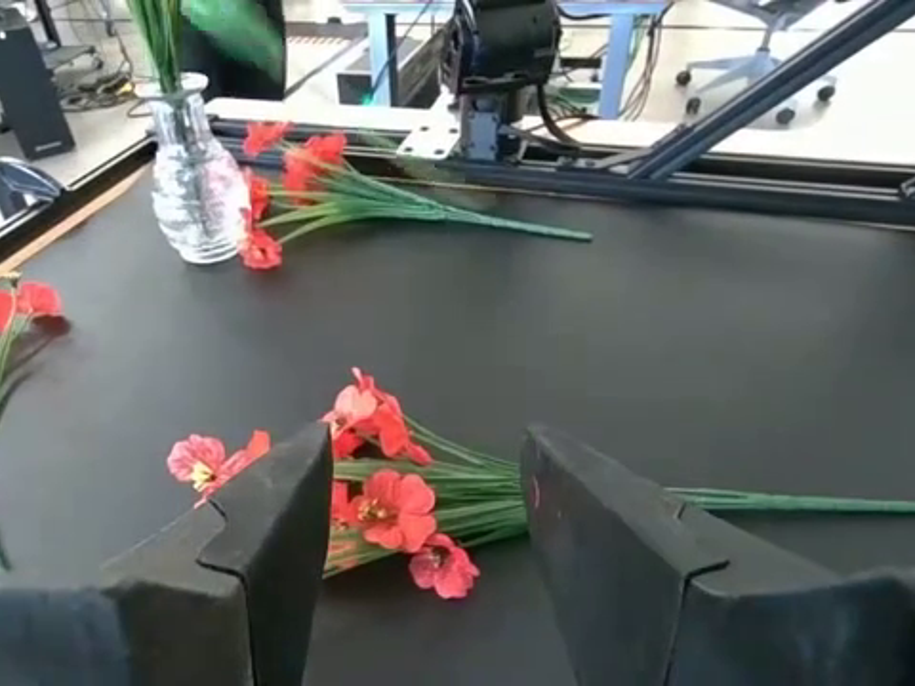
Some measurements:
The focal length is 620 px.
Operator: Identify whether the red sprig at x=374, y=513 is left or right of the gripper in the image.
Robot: left
